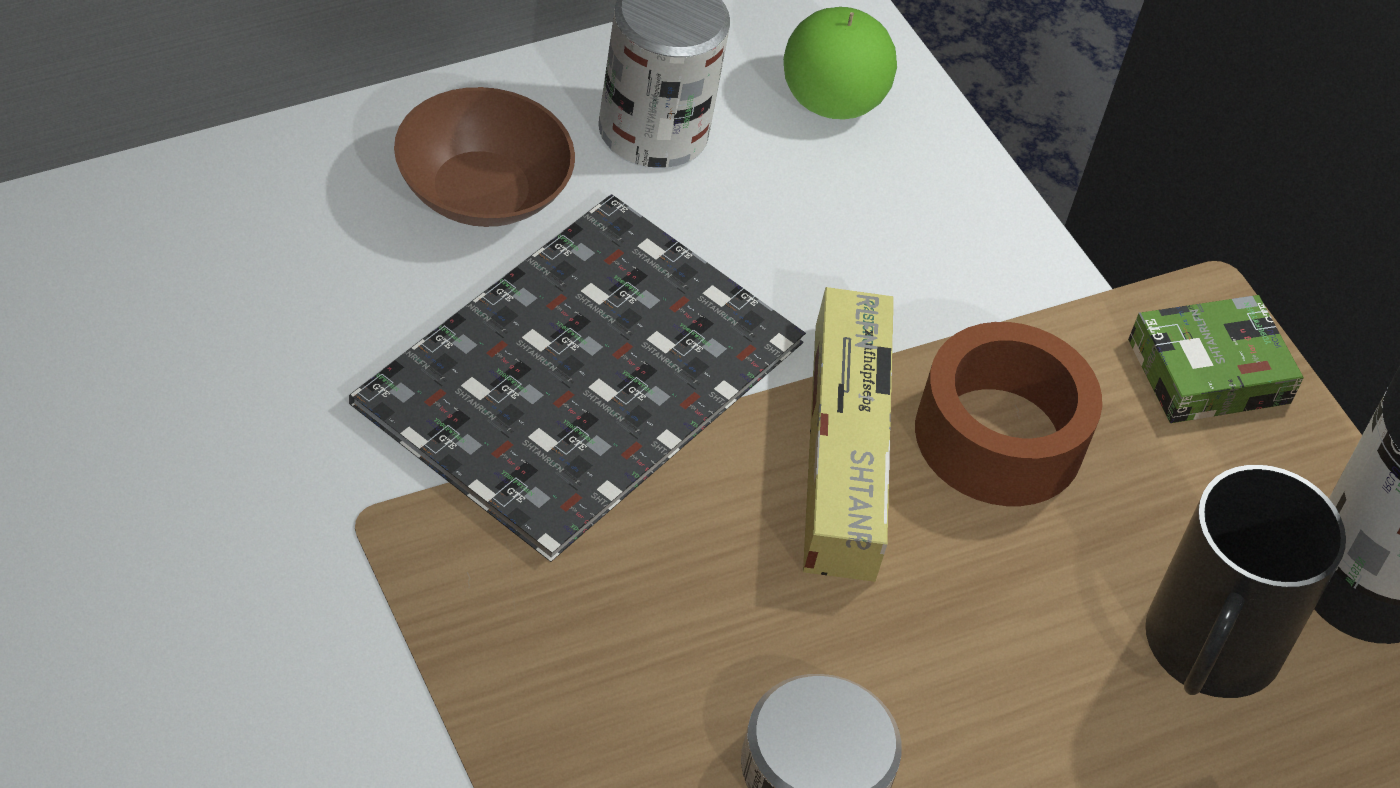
<question>Tell me the distance from the camera to pixel [469, 551].</question>
<answer>1.51 m or so.</answer>
<question>Say which is more distant from the camera: the mug located at [1234, 608] or the bowl located at [484, 155].</question>
<answer>the bowl</answer>
<question>The box located at [849, 436]: more than 0.7 m from the lens or not? Write 1 for yes and 0 for no.</question>
<answer>1</answer>
<question>How far does the camera sit from the can located at [662, 79]?</question>
<answer>1.66 m from the camera.</answer>
